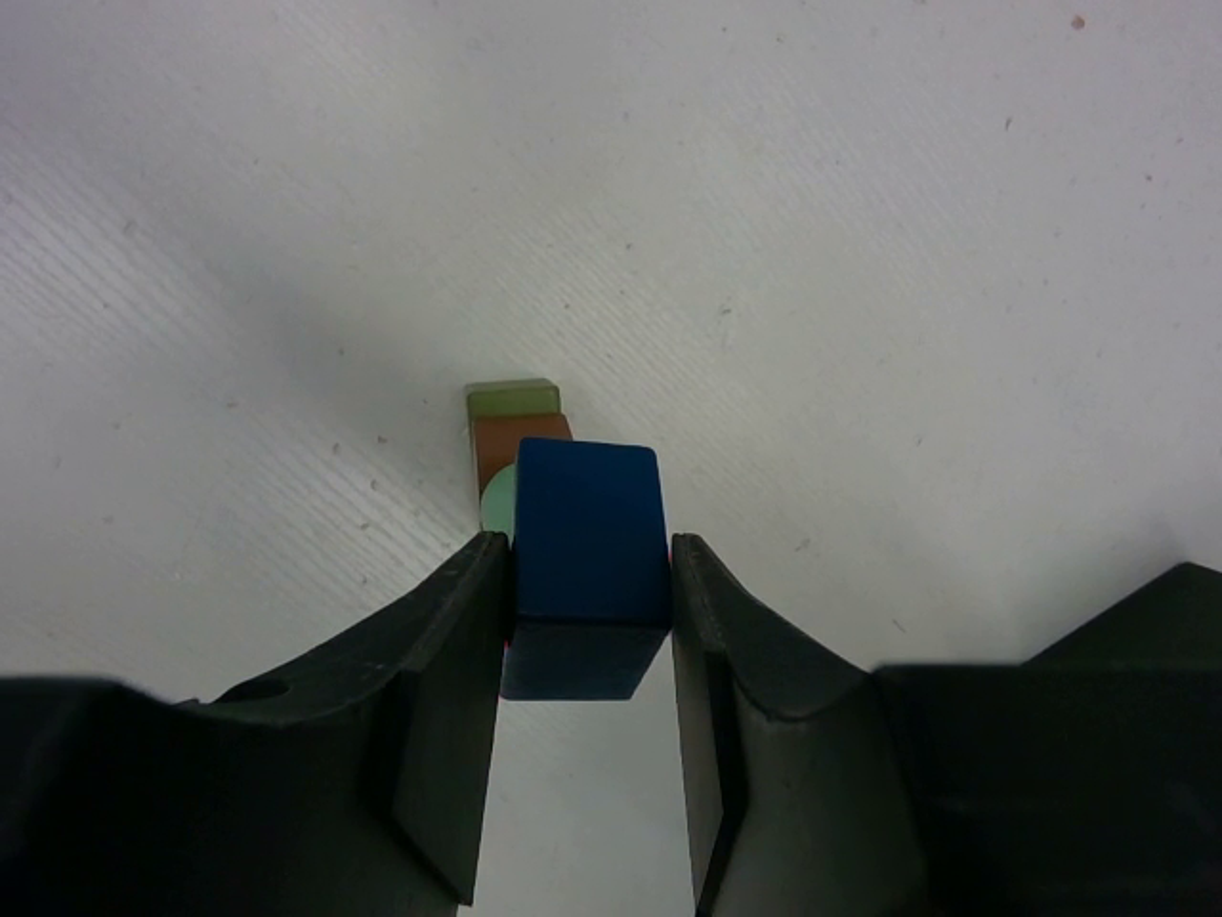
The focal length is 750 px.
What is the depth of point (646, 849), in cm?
32.1
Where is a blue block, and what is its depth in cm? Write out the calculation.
Location: (589, 501)
Edges: (585, 700), (588, 442)
Span in pixels = sqrt((588 - 585)**2 + (700 - 442)**2) = 258 px
Actual span ~ 5.5 cm
Depth = focal length * actual span / span in pixels = 750 * 5.5 / 258 = 16.0 cm
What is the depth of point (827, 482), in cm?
30.6
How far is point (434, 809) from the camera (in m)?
0.09
